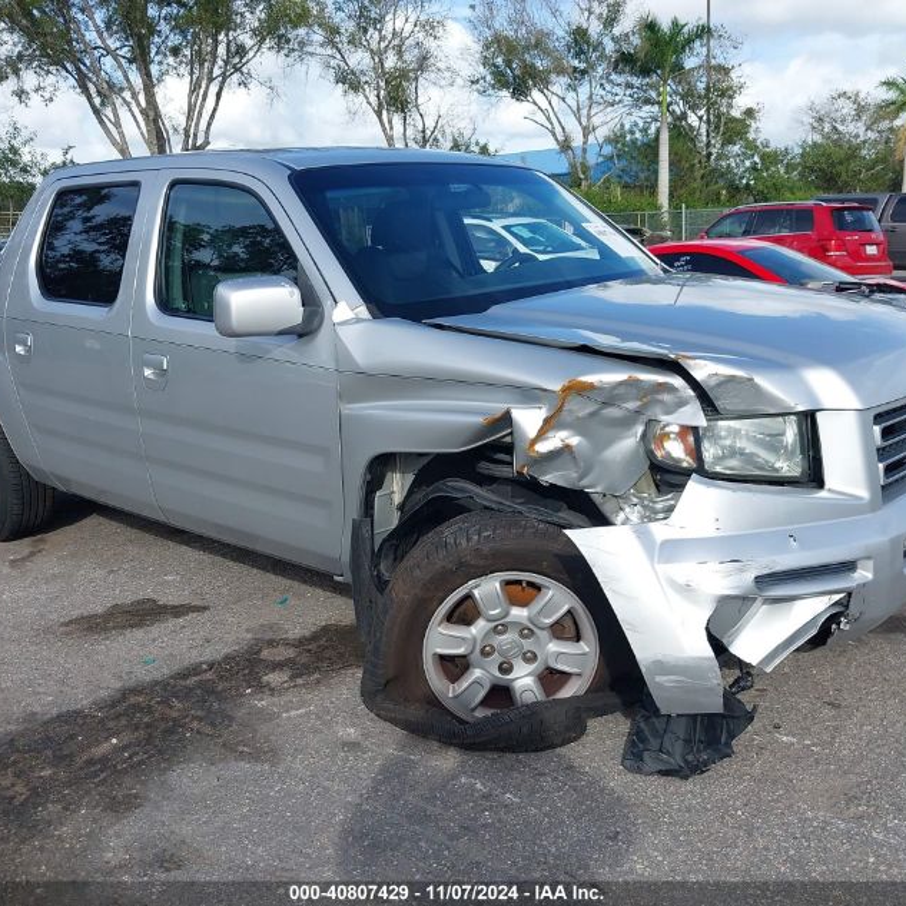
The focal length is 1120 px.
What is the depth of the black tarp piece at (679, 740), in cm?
317.2
